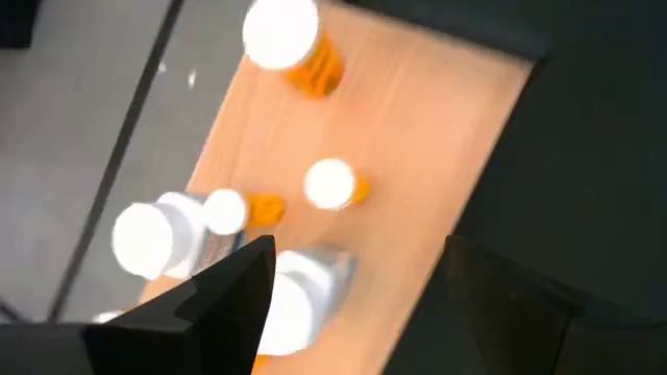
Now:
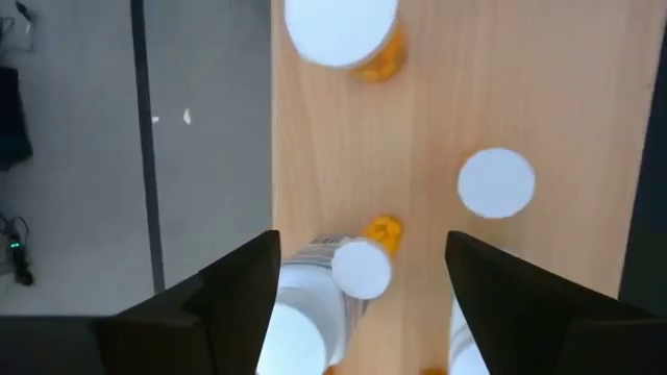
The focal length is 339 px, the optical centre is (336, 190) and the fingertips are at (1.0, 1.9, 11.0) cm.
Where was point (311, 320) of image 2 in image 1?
[168, 222]
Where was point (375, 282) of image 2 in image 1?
[228, 222]
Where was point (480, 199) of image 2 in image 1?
[316, 193]
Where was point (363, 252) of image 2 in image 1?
[229, 199]
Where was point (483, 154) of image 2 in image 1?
[326, 161]
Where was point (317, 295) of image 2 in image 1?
[187, 217]
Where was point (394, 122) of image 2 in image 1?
[309, 132]
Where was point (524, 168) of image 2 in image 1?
[347, 178]
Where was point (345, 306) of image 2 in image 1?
[206, 238]
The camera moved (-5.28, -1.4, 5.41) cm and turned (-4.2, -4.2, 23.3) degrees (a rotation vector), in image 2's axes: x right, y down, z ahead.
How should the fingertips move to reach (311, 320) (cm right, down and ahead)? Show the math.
In image 1: (168, 222)
Lens distortion: small
With the camera's turn undone = (168, 222) rotated by (4.2, 4.2, -23.3) degrees = (219, 253)
Shift in x = 219 - 311 = -92 px
Pixels from centre = 219 - 336 = -117 px
Depth = (focal length * move right - pixels from centre * move ahead) / shift = (339 * (-5.28) - (-117) * 5.41) / (-92) = (-1789.92 - (-632.97)) / (-92) = -1156.95 / (-92) = 12.6 cm
Right of the camera = (x - centre x) * depth / focal length = (311 - 336) * 12.6 / 339 = -0.9 cm
Down from the camera = (y - centre y) * depth / focal length = (320 - 190) * 12.6 / 339 = 4.8 cm
Offset = (right, down, depth) - fingertips = (-0.9, 4.8, 12.6) - (1.0, 1.9, 11.0) = (-1.9, 2.9, 1.6) cm
Between the fingers? no
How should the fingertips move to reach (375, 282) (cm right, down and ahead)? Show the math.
In image 1: (228, 222)
Lens distortion: small
With the camera's turn undone = (228, 222) rotated by (4.2, 4.2, -23.3) degrees = (271, 231)
Shift in x = 271 - 375 = -104 px
Pixels from centre = 271 - 336 = -65 px
Depth = (focal length * move right - pixels from centre * move ahead) / shift = (339 * (-5.28) - (-65) * 5.41) / (-104) = (-1789.92 - (-351.65)) / (-104) = -1438.27 / (-104) = 13.8 cm
Right of the camera = (x - centre x) * depth / focal length = (375 - 336) * 13.8 / 339 = 1.6 cm
Down from the camera = (y - centre y) * depth / focal length = (282 - 190) * 13.8 / 339 = 3.7 cm
Offset = (right, down, depth) - fingertips = (1.6, 3.7, 13.8) - (1.0, 1.9, 11.0) = (0.6, 1.8, 2.8) cm
Between the fingers? no
